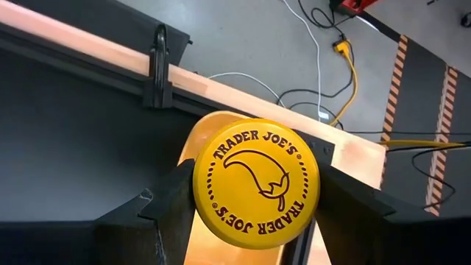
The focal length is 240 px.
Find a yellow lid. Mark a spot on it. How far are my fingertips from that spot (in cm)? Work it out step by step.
Where the fingertips would meet: pixel (258, 171), depth: about 10.9 cm
Yellow lid: pixel (255, 174), depth: about 8.8 cm
Ahead = object depth - fingertip depth = 8.8 - 10.9 = -2.1 cm
Right of the fingertips: about -0.3 cm
Down from the fingertips: about -0.3 cm
Straight-line distance = sqrt(ahead^2 + right^2 + down^2) = sqrt((-2.1)^2 + (-0.3)^2 + (-0.3)^2) = 2.1 cm
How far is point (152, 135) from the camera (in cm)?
23.6
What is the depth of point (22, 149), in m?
0.20
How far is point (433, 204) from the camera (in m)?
1.62
